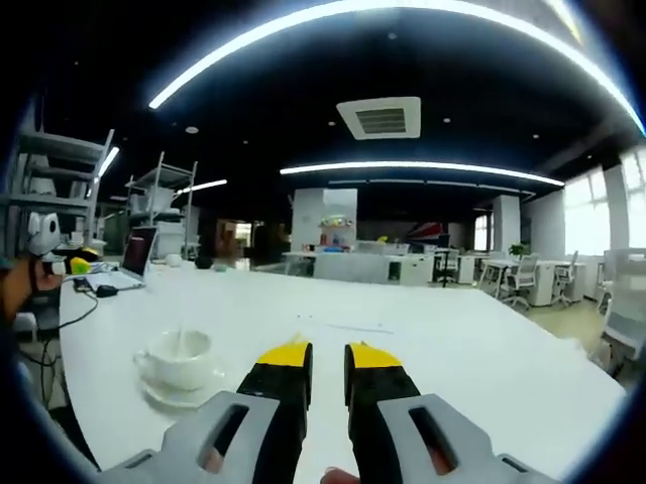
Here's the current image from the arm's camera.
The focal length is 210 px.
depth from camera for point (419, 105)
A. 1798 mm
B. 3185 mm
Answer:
A
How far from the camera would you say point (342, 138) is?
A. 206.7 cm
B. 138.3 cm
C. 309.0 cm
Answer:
C
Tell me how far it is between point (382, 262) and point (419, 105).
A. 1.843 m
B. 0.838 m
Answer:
A
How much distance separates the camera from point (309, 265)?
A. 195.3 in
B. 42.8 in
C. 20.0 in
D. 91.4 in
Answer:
A
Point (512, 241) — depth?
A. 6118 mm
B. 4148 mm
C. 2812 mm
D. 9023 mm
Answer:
B
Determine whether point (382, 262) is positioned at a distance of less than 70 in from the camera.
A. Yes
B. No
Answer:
A
